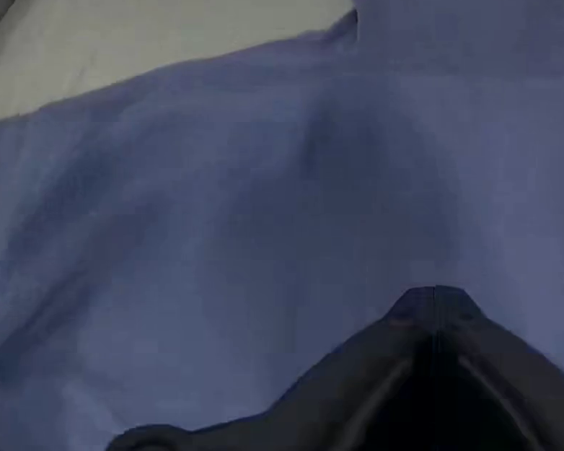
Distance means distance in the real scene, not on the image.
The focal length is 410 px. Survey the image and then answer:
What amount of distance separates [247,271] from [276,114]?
95mm

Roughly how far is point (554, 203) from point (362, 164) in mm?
103

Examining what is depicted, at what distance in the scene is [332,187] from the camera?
0.707 ft

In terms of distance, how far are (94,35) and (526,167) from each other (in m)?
0.472

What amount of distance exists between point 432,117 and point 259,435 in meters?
0.188

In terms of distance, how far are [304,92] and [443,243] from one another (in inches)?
4.97

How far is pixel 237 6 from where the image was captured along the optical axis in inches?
13.05

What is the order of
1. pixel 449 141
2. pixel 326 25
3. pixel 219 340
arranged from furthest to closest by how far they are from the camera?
pixel 326 25
pixel 219 340
pixel 449 141

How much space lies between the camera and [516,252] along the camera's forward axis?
0.171m

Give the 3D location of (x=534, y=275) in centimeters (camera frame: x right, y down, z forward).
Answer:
(11.3, 2.8, 16.5)

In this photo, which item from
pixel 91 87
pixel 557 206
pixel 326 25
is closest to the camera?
pixel 557 206

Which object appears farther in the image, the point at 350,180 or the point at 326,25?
the point at 326,25

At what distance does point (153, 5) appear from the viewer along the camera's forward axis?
1.308ft

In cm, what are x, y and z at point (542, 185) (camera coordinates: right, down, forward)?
(12.7, -1.5, 17.3)

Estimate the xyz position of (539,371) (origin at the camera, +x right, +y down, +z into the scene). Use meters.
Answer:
(0.047, 0.032, 0.067)

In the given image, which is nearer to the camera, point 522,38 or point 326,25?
point 522,38

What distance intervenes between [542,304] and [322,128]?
0.149 metres

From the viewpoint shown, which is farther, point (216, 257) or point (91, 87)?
point (91, 87)

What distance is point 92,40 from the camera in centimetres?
42.9

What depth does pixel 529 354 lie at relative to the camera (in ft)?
0.240

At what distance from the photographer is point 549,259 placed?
0.537ft

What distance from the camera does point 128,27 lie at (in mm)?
400

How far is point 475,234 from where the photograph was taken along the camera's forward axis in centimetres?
18.1
